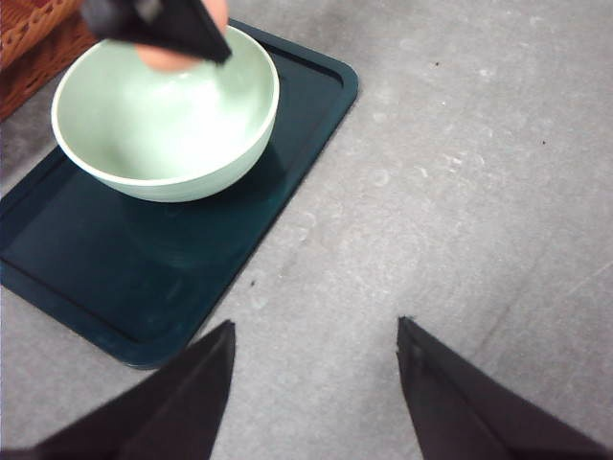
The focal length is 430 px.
Is point (533, 175) nearer to the camera than point (101, 411), or the other way round?
That would be point (101, 411).
Is point (327, 15) nearer the camera than point (202, 234), or is it the reverse?
I'd say point (202, 234).
Can you tell how far point (372, 409) is from the camera? A rough figure will do.
Looks like 239 millimetres.
Quick one: depth of point (454, 190)? A rough figure will do.
Maybe 306 millimetres.
Where along the depth axis is point (498, 116), counting from the camera? A rough figure will do.
Somewhere near 337 millimetres.
